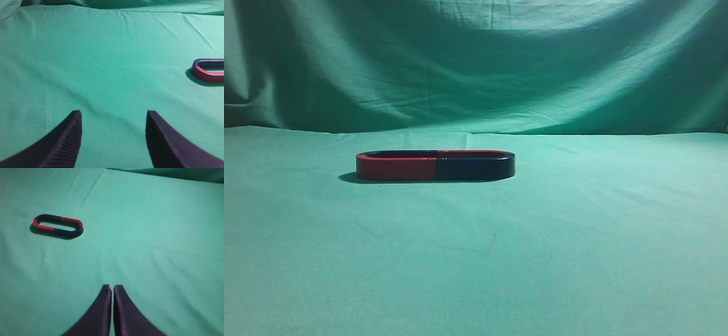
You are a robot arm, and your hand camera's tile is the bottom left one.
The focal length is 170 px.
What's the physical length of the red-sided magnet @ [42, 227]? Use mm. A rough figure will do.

166 millimeters

